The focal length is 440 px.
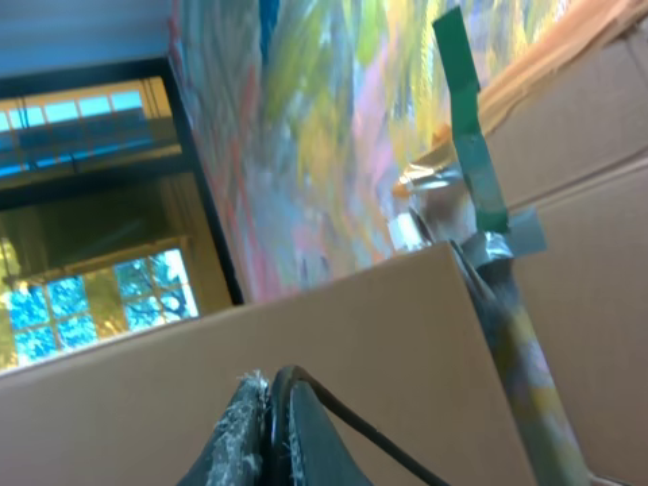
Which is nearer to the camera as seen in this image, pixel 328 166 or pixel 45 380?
pixel 45 380

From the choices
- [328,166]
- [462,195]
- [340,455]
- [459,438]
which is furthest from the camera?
[328,166]

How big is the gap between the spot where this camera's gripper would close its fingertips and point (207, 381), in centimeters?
33.3

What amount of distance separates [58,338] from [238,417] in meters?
2.137

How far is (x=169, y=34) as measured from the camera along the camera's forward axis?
6.727ft

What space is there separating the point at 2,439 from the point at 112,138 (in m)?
2.014

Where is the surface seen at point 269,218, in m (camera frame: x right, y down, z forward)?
(-0.170, -0.077, 1.342)

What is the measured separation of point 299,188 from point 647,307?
777mm

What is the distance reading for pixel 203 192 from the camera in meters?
2.170

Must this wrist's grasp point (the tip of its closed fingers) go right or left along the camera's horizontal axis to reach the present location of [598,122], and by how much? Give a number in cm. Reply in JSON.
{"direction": "right", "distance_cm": 24.9}

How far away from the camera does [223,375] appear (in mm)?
404

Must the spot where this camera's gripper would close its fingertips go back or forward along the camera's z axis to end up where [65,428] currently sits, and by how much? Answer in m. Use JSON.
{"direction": "forward", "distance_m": 0.258}

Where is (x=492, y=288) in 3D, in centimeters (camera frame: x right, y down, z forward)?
(20.8, 5.6, 56.5)

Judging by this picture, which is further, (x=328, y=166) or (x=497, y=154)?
(x=328, y=166)

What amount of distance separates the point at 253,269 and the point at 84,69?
1355 millimetres

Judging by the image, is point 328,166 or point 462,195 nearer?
point 462,195

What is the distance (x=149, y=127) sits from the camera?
7.022 ft

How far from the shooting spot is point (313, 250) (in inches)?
42.58

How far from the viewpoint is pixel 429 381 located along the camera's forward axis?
1.575 ft

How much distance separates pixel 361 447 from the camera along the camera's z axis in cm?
43.9

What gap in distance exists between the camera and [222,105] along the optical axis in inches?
60.46

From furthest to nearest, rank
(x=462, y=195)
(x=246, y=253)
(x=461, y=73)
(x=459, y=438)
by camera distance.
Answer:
(x=246, y=253) > (x=462, y=195) > (x=461, y=73) > (x=459, y=438)

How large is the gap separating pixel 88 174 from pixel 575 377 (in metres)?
2.111

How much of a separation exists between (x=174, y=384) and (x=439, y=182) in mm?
408

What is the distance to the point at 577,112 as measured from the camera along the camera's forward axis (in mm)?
418

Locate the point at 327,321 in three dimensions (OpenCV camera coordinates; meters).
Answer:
(0.003, 0.081, 0.450)

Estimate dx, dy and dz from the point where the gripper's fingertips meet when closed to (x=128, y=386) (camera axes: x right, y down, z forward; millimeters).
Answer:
(-165, 93, 280)
